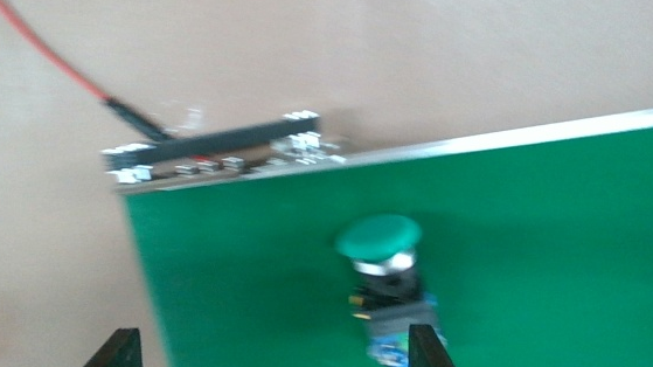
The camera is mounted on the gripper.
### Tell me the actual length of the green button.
4.3 centimetres

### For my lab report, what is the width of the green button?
2.4 centimetres

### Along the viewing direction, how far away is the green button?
23.2 centimetres

